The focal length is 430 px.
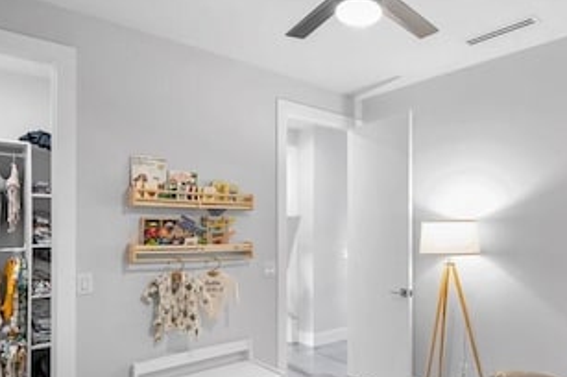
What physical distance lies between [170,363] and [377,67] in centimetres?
251

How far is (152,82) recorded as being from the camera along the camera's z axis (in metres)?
3.01

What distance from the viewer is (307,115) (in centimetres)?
370

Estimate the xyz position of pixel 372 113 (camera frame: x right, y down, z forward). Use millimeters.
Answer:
(853, -669, 3915)

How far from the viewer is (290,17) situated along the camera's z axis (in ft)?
8.56

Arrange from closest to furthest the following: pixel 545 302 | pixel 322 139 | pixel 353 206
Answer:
pixel 545 302 < pixel 353 206 < pixel 322 139

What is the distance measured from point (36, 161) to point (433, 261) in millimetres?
3160

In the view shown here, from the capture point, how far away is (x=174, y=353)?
9.48 feet

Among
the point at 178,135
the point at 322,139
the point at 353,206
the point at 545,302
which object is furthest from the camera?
the point at 322,139

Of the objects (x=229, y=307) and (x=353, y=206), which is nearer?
(x=229, y=307)

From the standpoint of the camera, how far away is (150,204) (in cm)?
285

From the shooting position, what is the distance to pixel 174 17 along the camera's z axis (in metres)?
2.78

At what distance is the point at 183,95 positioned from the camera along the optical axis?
3.12m

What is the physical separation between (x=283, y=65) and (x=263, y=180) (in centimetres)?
86

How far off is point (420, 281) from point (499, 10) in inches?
81.5

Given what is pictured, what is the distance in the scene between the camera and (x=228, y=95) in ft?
10.8

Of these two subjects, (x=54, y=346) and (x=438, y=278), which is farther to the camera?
(x=438, y=278)

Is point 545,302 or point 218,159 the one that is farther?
point 218,159

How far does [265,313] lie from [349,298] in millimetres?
883

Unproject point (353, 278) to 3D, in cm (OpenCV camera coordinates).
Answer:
(65, 81, 370)

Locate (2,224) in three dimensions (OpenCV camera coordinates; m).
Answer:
(-1.96, 0.30, 3.67)

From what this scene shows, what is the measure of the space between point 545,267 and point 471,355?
91cm

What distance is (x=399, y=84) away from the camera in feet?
11.7
